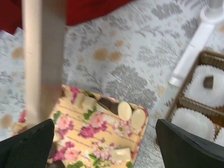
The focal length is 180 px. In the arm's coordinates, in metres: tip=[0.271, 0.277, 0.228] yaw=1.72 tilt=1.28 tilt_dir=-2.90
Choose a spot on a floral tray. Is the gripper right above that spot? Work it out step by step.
Floral tray: at (93, 138)
Where the gripper would land: (140, 152)
Offset right in the image ≈ -0.095 m
Offset up in the image ≈ 0.033 m
Image right, in the arm's axes = (cos(yaw), sin(yaw)) = (cos(1.72), sin(1.72)) = (-0.149, 0.989)
Image up, in the arm's axes = (-sin(yaw), cos(yaw)) = (-0.989, -0.149)
Move = offset right · image right + offset up · image up = -0.095 · (-0.149, 0.989) + 0.033 · (-0.989, -0.149) = (-0.018, -0.099) m
Goal = tip + move = (0.271, 0.277) + (-0.018, -0.099) = (0.253, 0.178) m
Length of the move = √((-0.018)² + (-0.099)²) = 0.101 m
Lined up (within 0.02 m)? 0.101 ≥ 0.02, so no
